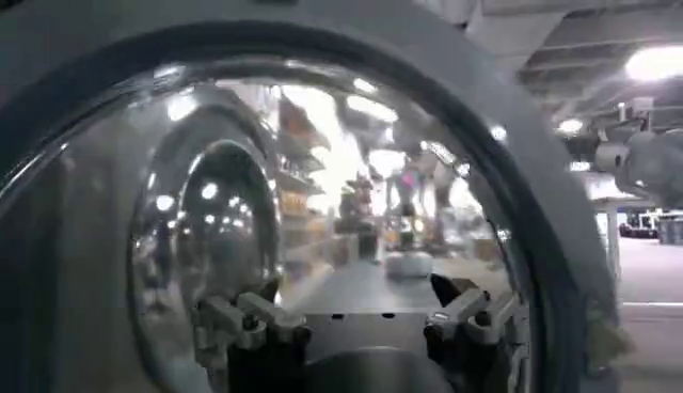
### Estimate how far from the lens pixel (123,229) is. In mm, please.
434 mm.

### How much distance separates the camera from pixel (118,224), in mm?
428 mm.

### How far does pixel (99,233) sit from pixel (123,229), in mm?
31 mm.

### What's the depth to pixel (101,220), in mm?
407 mm.

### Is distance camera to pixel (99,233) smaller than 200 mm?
No.

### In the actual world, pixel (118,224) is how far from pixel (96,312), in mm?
102 mm.

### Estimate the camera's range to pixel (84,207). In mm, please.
388 mm.

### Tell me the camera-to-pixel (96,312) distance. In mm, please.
395 mm.

